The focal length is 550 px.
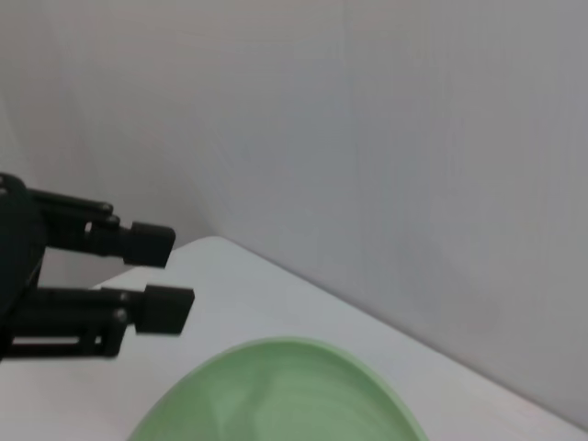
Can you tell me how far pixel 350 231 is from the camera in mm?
556

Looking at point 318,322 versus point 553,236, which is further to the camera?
point 318,322

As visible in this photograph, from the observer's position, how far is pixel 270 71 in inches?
21.10

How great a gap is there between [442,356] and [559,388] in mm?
110

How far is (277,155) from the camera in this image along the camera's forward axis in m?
0.59

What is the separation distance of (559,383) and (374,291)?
7.40 inches

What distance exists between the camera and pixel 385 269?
54.4 centimetres

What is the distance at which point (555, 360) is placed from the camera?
444mm

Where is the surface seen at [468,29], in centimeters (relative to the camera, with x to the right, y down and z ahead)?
(11.3, -12.9, 37.7)

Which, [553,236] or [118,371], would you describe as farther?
[118,371]

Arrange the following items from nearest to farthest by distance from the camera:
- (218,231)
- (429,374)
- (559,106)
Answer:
(559,106) → (429,374) → (218,231)

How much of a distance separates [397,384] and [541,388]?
0.393 feet

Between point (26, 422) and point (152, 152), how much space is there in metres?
0.40

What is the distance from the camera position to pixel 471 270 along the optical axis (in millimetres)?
466

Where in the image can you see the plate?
(284, 395)

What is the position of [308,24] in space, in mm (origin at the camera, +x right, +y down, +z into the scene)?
(7, -168, 475)

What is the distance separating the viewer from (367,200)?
52.0cm

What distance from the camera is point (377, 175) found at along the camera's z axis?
49.6 centimetres
